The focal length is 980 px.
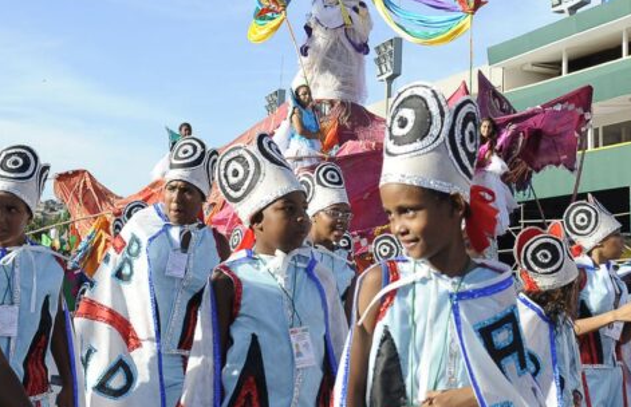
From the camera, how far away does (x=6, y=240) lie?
5.55m

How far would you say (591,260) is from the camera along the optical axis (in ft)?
22.7

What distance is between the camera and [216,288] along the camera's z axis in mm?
4453

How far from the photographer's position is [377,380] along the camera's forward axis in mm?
3159

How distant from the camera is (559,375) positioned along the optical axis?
220 inches

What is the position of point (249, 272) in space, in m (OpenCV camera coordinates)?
(-0.30, 0.32, 4.57)

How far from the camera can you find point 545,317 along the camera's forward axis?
222 inches

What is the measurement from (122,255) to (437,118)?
3393 millimetres

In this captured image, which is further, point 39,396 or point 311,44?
point 311,44

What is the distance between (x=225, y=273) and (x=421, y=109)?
1.67 m

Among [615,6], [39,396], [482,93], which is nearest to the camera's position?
[39,396]

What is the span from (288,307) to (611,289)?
2895 millimetres

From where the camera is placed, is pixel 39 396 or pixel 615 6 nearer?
pixel 39 396

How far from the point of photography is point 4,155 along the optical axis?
5770mm

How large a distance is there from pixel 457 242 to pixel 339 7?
916 cm

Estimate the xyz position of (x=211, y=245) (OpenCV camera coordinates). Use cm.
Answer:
(-64, 26, 604)

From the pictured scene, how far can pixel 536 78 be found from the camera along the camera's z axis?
38011 mm

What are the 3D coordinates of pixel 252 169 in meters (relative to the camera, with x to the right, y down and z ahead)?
(-0.30, -0.17, 4.74)

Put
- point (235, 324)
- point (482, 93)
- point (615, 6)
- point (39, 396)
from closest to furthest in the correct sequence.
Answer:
point (235, 324), point (39, 396), point (482, 93), point (615, 6)

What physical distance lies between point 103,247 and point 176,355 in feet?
13.0

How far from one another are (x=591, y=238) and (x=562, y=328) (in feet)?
5.66

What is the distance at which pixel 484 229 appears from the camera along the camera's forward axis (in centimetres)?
331

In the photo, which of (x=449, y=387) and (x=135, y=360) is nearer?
(x=449, y=387)
